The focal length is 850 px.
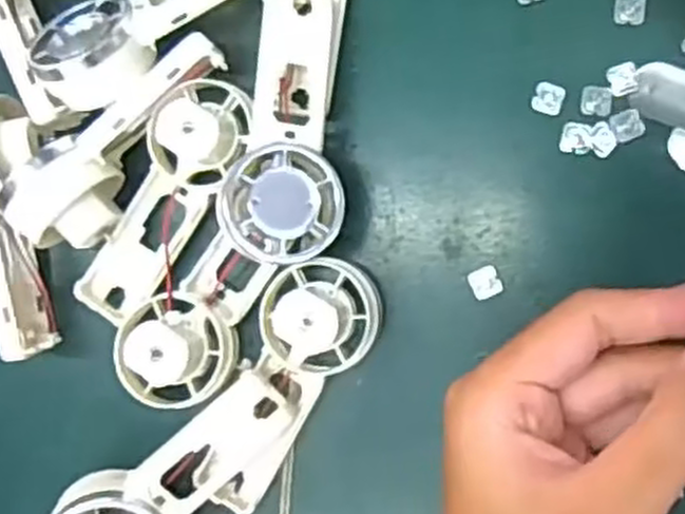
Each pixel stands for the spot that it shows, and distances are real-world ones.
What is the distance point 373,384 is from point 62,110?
0.146 meters

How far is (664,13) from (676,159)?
1.98 inches

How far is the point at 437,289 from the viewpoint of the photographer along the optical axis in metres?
0.298

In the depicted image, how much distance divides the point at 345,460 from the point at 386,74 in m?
0.139

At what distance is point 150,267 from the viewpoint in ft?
1.057

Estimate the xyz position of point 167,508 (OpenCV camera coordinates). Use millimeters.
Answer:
(-58, 84, 300)

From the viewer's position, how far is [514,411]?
0.734 feet

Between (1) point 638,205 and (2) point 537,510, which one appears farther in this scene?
(1) point 638,205

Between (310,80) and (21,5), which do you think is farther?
(21,5)

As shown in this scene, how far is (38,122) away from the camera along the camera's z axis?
306 mm

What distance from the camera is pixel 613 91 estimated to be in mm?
279

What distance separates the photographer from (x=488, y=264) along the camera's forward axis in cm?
29.3

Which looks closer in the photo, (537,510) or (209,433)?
(537,510)

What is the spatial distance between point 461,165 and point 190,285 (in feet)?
0.346

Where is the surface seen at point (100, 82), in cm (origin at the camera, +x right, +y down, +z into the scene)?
(-8.3, -6.1, 30.1)

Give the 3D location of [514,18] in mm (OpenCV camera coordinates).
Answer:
(60, -83, 288)

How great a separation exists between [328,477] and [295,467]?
1.3 cm

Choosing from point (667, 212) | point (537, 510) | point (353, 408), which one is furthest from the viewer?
point (353, 408)

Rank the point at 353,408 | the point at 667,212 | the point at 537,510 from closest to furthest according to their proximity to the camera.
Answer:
the point at 537,510 → the point at 667,212 → the point at 353,408

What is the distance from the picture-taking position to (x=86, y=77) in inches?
11.74

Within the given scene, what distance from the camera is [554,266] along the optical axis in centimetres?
28.9

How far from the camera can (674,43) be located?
0.274 m

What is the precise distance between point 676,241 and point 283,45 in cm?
14.9
